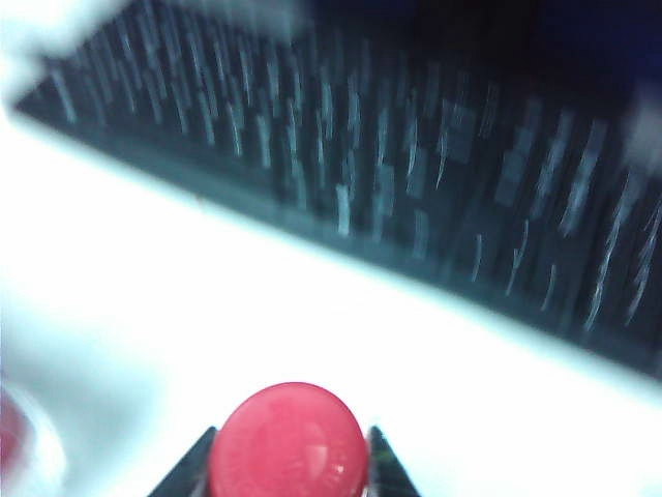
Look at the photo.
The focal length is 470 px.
What margin of depth does the table at (156, 280) have over the round red cap at (290, 445) in cm? -> around 15.9 centimeters
What margin of depth does the spot at (198, 224) have over the spot at (11, 350) in cm? -> around 4.9 centimeters
I need the actual distance from the table at (156, 280) to the round red cap at (290, 445), not the on-screen one. [cm] -> around 18.3 centimeters
40 centimeters — is the spot at (518, 145) closer than that to the camera? Yes or no? -> yes
distance camera the spot at (240, 212)
[cm] -> around 26.5 centimeters
What distance is the spot at (7, 203) from the camera at in cm? -> around 26.6 centimeters
What's the distance to the spot at (308, 276) from the camera position in cm? -> around 25.9 centimeters
how far apart the spot at (518, 145) and the spot at (7, 203)
[cm] -> around 29.7 centimeters
